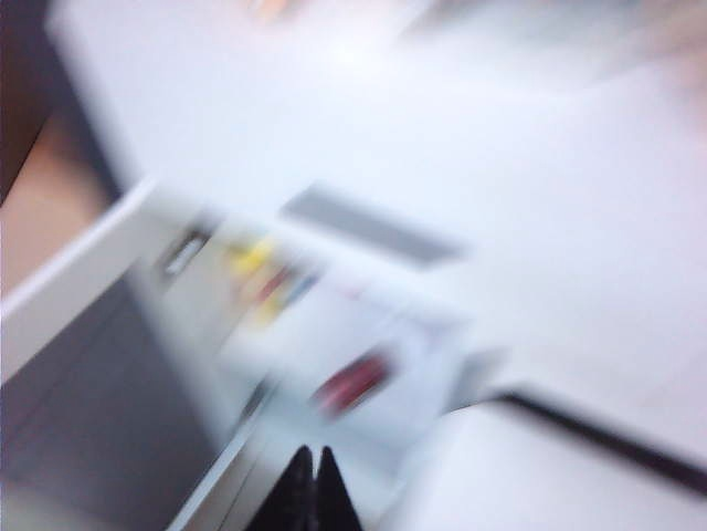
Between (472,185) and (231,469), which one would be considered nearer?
(472,185)

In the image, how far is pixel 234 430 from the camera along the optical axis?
4.384 ft

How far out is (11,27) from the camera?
3.292 ft

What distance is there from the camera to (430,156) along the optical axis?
34.5 cm

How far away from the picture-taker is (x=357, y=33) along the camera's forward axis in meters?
0.377

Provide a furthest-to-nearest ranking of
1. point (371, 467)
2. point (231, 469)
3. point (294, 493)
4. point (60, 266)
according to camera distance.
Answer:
point (231, 469) > point (371, 467) > point (60, 266) > point (294, 493)

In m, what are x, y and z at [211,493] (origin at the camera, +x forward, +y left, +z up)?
(1.253, 0.368, -0.570)

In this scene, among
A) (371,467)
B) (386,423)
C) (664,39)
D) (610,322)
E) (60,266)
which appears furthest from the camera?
(371,467)

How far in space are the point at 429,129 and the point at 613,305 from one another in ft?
0.631

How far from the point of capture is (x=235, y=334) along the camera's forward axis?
0.932 m

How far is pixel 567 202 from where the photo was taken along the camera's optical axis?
12.77 inches

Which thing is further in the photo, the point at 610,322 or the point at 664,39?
the point at 610,322

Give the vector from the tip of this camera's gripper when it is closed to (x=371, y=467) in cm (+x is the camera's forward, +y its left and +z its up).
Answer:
(95.4, -3.4, -38.6)

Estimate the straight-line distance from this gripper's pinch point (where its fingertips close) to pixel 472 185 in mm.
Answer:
282

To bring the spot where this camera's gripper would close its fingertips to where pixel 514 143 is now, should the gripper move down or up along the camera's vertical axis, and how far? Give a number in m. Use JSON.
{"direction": "up", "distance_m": 0.115}

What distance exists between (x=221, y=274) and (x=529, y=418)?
1.630 ft

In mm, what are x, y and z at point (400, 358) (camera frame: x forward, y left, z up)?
(910, -74, -172)

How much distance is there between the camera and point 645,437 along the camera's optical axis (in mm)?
495

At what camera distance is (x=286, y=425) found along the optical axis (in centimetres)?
113.7

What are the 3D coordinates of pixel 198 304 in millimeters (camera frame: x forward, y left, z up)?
(777, 250, -63)

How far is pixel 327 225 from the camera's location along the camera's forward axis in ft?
1.507

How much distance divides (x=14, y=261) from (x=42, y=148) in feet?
1.758

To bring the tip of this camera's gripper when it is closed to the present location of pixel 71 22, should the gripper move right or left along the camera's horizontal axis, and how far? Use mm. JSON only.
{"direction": "left", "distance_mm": 223}

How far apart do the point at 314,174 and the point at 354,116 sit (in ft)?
0.256

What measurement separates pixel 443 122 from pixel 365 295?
670 mm

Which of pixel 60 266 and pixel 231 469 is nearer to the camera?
pixel 60 266

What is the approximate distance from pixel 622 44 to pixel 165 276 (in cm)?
57.2
